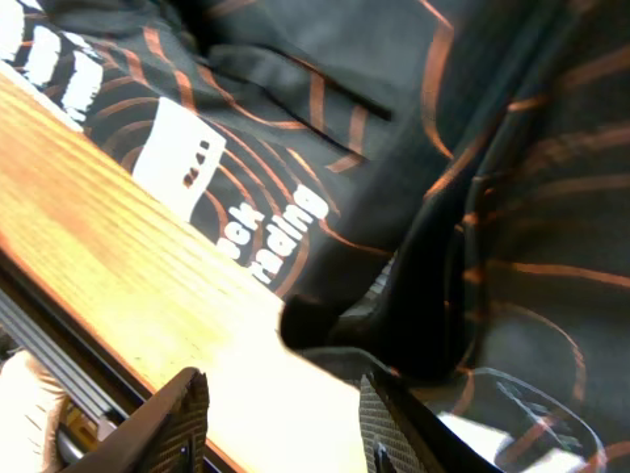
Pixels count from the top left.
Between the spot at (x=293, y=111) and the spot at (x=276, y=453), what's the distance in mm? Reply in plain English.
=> It's about 182 mm.
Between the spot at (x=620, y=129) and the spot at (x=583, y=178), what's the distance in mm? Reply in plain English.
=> It's about 11 mm.
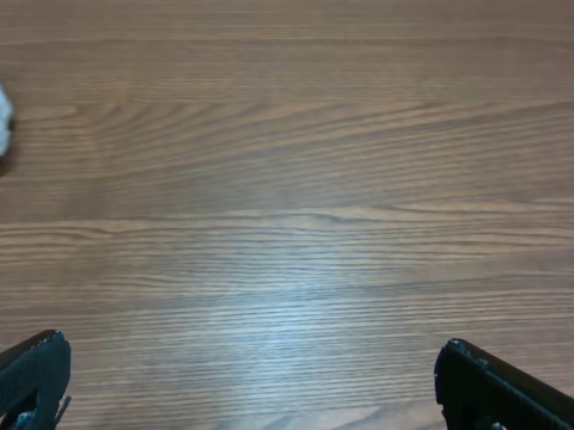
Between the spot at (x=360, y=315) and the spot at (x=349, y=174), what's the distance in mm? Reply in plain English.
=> It's about 131 mm.
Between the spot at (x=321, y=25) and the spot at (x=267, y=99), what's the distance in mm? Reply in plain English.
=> It's about 132 mm.
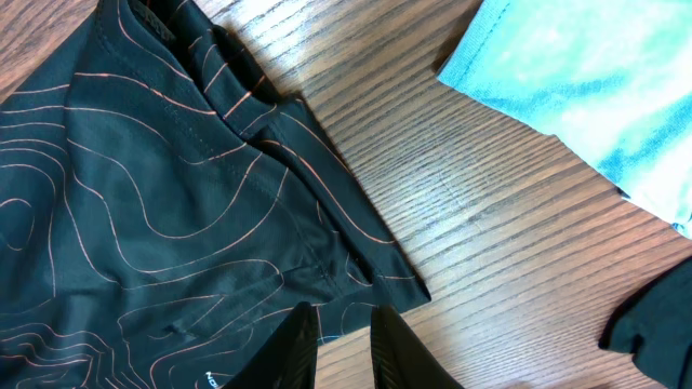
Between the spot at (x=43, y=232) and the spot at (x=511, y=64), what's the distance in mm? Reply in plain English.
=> It's about 240 mm.
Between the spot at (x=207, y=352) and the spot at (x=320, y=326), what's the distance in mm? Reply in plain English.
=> It's about 81 mm.
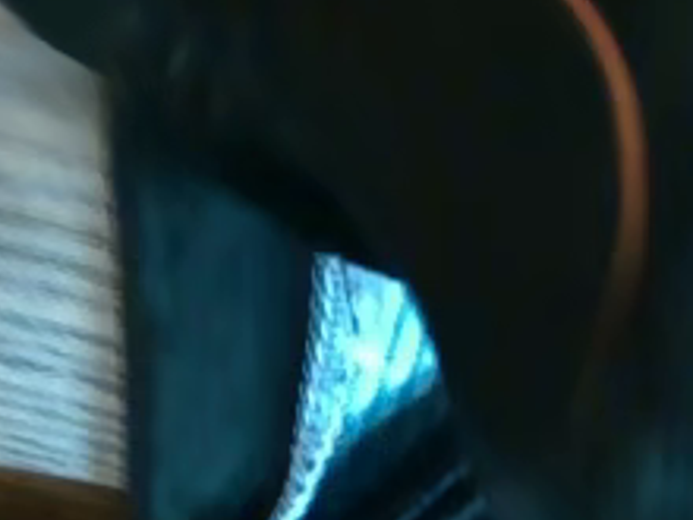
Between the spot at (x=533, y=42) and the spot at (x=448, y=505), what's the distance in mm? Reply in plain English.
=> It's about 41 mm.
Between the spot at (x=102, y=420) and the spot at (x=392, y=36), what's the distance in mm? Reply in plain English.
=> It's about 46 mm.
